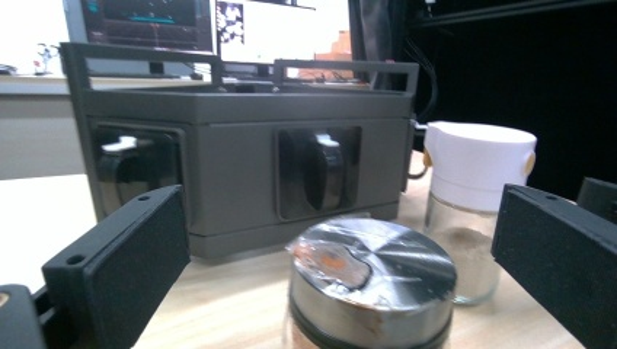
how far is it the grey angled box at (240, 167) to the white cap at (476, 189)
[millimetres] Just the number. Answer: 188
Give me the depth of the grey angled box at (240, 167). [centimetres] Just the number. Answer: 26.1
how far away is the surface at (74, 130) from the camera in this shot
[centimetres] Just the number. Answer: 133.3
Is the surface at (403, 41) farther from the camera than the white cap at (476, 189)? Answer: yep
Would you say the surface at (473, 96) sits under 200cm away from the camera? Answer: yep
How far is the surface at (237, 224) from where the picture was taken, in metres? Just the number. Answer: 0.273
